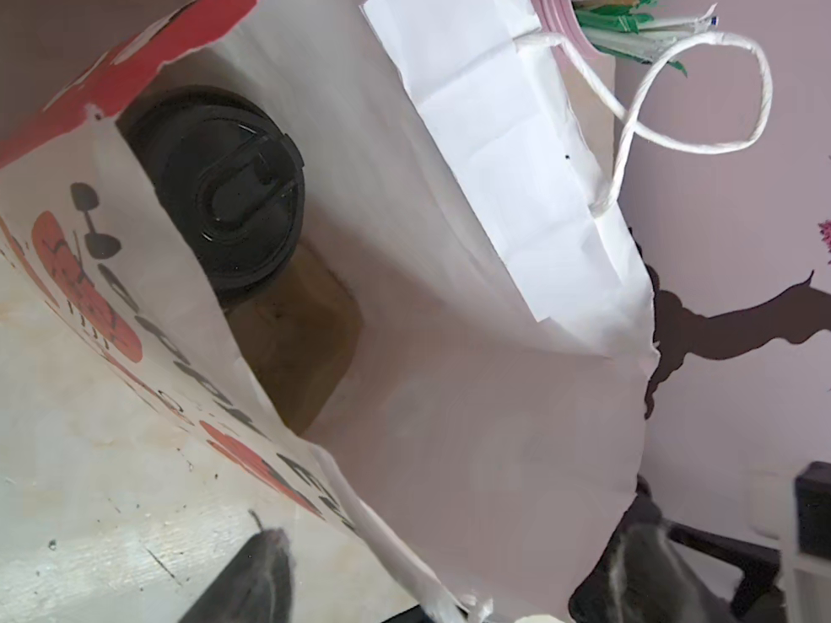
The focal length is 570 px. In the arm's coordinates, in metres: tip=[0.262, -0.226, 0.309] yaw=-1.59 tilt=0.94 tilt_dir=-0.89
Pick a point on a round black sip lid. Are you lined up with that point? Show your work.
Round black sip lid: pixel (218, 160)
Spot straight below the gripper: (372, 537)
Error right in the picture ~ 0.030 m, after correcting for the viewing angle (in raw pixels, the point is left of the landing spot)
Error up in the picture ~ 0.094 m
Picture right, in the arm's axes = (cos(yaw), sin(yaw)) = (cos(-1.59), sin(-1.59)) = (-0.019, -1.000)
Picture up, in the arm's axes = (-sin(yaw), cos(yaw)) = (1.000, -0.019)
Move = error right * picture right + error up * picture up = 0.030 * (-0.019, -1.000) + 0.094 * (1.000, -0.019) = (0.093, -0.032) m
New position = tip + move = (0.262, -0.226) + (0.093, -0.032) = (0.355, -0.258) m
Distance to move = sqrt(0.093**2 + (-0.032)**2) = 0.098 m
Lined up (within 0.02 m)? 0.098 >= 0.02, so no
